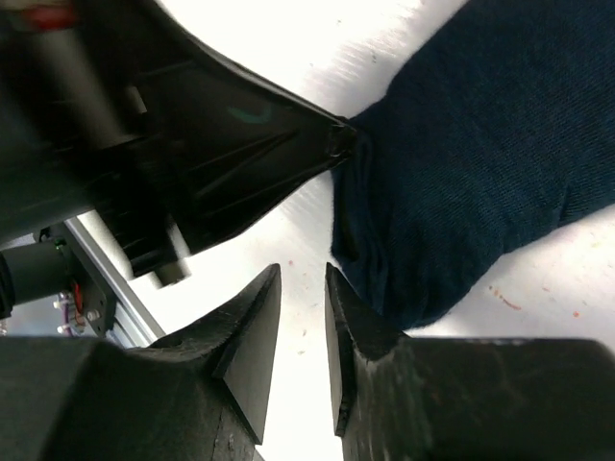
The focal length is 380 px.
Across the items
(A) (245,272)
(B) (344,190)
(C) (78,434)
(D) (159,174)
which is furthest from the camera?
(A) (245,272)

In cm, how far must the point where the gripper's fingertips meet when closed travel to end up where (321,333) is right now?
7.8

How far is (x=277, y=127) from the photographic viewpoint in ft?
0.459

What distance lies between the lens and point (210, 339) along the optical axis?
0.078m

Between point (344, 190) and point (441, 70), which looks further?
point (344, 190)

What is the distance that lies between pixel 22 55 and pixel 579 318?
17.8 cm

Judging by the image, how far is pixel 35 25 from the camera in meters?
0.077

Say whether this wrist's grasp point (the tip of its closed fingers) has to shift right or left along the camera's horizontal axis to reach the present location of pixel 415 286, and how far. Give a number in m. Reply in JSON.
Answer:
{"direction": "right", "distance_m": 0.048}

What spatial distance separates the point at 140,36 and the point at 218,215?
0.062 m

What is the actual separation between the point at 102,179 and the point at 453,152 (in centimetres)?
11.7

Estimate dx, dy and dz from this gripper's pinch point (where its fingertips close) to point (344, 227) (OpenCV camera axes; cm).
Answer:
(1.9, -1.9, 2.5)

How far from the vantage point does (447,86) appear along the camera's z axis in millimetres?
138

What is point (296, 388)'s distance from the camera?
237 millimetres

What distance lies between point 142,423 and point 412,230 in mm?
129

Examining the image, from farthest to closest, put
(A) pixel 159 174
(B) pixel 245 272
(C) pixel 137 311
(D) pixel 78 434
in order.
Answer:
(C) pixel 137 311
(B) pixel 245 272
(A) pixel 159 174
(D) pixel 78 434

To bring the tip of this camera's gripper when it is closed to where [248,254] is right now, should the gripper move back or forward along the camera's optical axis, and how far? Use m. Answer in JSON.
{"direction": "forward", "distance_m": 0.093}

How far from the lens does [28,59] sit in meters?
0.079

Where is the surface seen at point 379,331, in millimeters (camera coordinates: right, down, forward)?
(14, 23, 83)

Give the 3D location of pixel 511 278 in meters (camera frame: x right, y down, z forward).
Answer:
(0.076, 0.019, 0.145)

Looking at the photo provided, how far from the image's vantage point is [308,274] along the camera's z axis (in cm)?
21.2

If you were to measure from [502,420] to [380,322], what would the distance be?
0.201ft

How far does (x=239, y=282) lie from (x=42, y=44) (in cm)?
19.0

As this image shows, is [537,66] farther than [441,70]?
No

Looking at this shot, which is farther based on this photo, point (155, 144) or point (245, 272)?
point (245, 272)

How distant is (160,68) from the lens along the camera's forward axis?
10.2 cm

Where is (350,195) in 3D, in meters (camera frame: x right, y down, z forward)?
(0.016, -0.015, 0.172)

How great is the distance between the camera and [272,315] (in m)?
0.131
